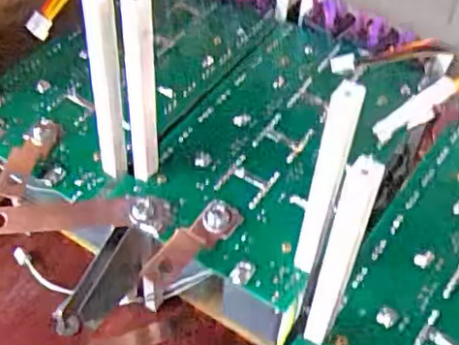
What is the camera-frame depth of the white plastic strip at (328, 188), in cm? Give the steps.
Edge pixels: (352, 81), (300, 269)
True span across the line of sight: about 9.6 cm
Apparent span = sqrt((352 - 300)^2 + (269 - 81)^2) = 195 px
Focal length: about 650 px
Depth = focal length * true span / apparent span = 650 * 9.6 / 195 = 32.0 cm
